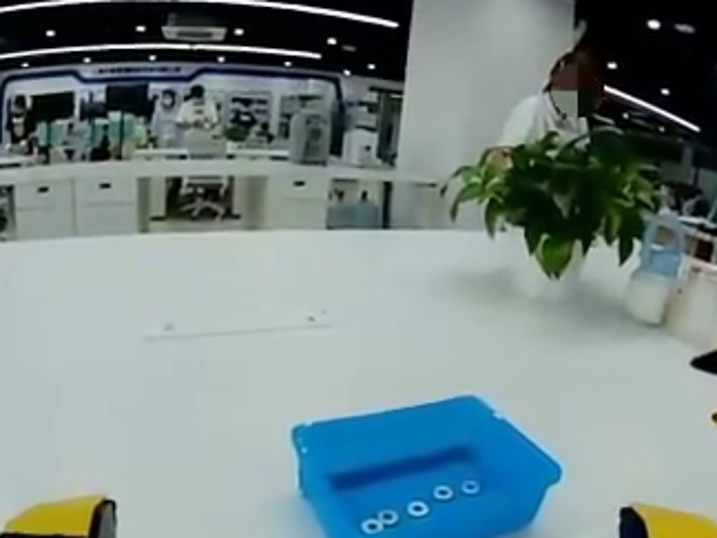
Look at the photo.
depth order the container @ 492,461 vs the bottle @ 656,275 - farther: the bottle
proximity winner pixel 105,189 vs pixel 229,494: pixel 229,494
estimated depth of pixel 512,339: 25.4 in
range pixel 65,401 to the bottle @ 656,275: 35.3 in
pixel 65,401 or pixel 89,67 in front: pixel 65,401
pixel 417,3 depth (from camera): 134.5 in
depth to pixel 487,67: 112.6 in
